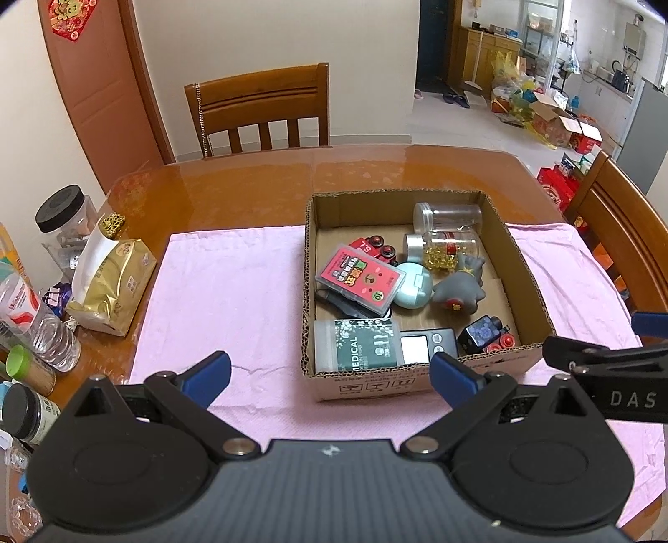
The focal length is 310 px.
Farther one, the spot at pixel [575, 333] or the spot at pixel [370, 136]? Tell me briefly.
The spot at pixel [370, 136] is the farther one.
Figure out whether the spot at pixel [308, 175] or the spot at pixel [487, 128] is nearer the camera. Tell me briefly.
the spot at pixel [308, 175]
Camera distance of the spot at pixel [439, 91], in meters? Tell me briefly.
Close to 3.04 m.
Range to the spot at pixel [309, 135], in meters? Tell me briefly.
Approximately 2.07 m.
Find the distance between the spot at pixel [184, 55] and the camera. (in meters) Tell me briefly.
1.44 m, roughly.
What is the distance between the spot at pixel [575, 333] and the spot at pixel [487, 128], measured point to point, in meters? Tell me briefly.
Around 2.81 m.
